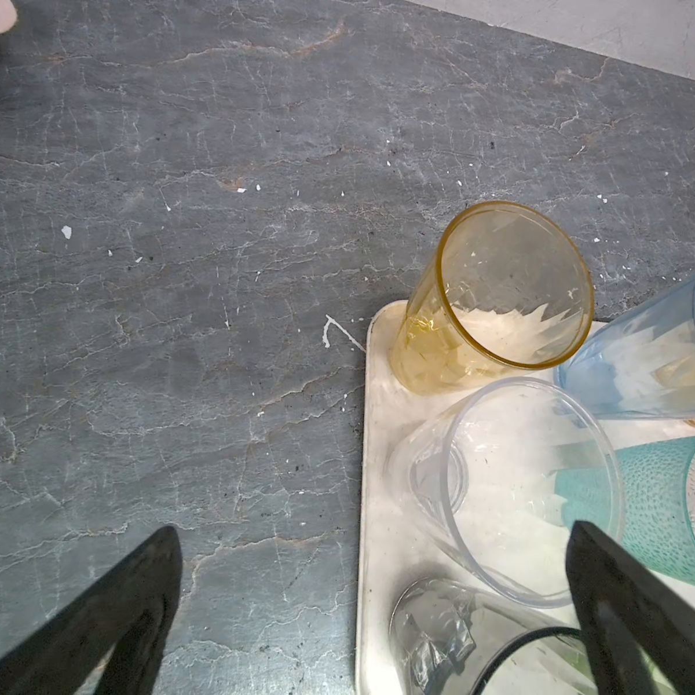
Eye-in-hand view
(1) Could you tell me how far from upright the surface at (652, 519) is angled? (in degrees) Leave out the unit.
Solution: 4
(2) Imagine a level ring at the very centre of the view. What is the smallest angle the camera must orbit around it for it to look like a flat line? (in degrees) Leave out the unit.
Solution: 72
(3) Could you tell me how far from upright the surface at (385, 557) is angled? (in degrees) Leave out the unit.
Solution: 90
